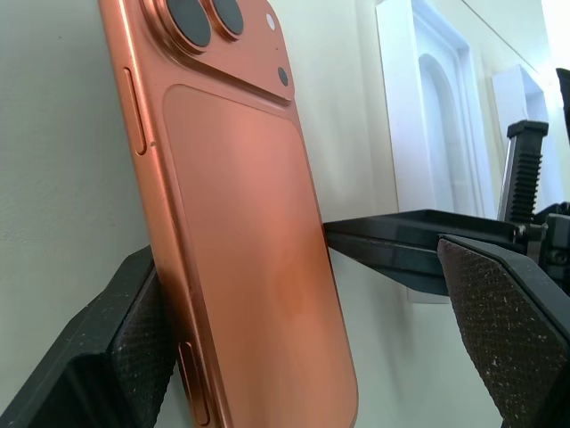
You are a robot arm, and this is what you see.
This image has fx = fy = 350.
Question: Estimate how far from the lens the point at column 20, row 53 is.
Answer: That's 3 in.

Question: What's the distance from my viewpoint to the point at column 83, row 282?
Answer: 3 in or so.

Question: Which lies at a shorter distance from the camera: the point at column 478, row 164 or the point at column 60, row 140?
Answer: The point at column 60, row 140 is in front.

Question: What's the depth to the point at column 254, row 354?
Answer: 3 in.

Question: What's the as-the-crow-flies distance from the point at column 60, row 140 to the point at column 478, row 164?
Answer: The distance is about 11 in.

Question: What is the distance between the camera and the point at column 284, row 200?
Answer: That's 5 in.

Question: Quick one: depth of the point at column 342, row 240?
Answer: That's 5 in.

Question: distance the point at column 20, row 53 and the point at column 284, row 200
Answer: About 3 in apart.

